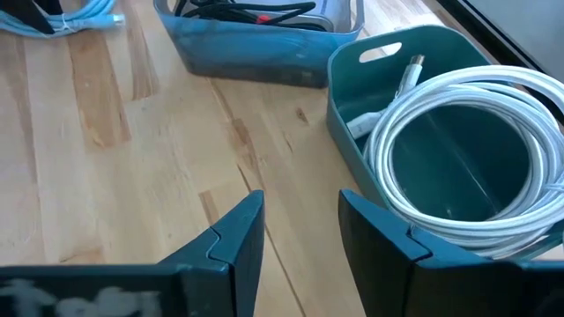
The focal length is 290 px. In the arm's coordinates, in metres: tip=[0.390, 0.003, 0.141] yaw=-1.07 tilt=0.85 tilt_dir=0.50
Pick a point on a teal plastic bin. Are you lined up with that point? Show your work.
Teal plastic bin: pixel (379, 53)
Spot straight below the gripper: (292, 262)
Offset right in the image ≈ 0.087 m
Offset up in the image ≈ 0.188 m
Image right, in the arm's axes = (cos(yaw), sin(yaw)) = (cos(-1.07), sin(-1.07)) = (0.480, -0.877)
Image up, in the arm's axes = (-sin(yaw), cos(yaw)) = (0.877, 0.480)
Move = offset right × image right + offset up × image up = 0.087 × (0.480, -0.877) + 0.188 × (0.877, 0.480) = (0.207, 0.014) m
Goal = tip + move = (0.390, 0.003) + (0.207, 0.014) = (0.597, 0.017) m
Length of the move = √(0.207² + 0.014²) = 0.207 m
Lined up (within 0.02 m)? 0.207 ≥ 0.02, so no
